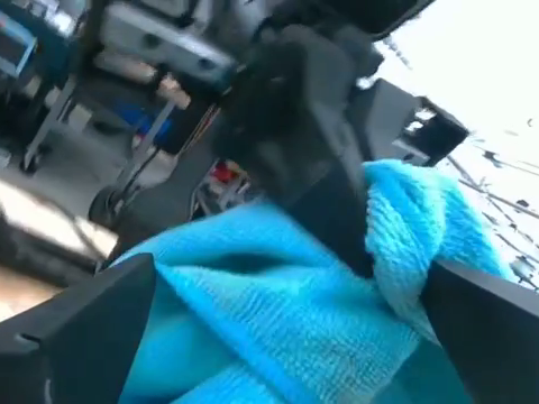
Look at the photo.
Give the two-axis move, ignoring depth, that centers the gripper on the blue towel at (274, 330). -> 4 millimetres left and 9 millimetres down, then it's aligned.
